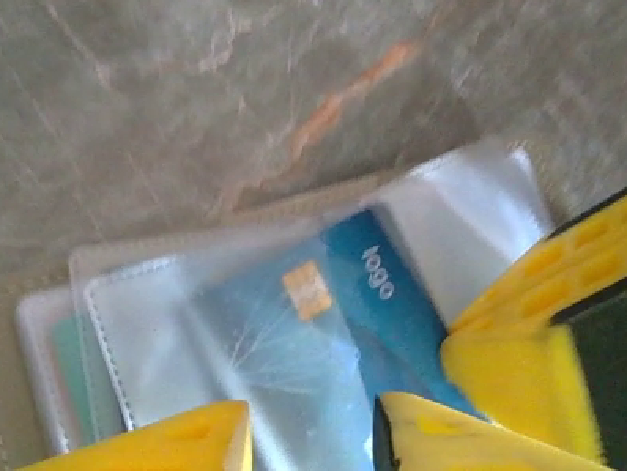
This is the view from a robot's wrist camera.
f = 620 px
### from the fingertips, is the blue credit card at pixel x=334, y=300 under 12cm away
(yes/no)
yes

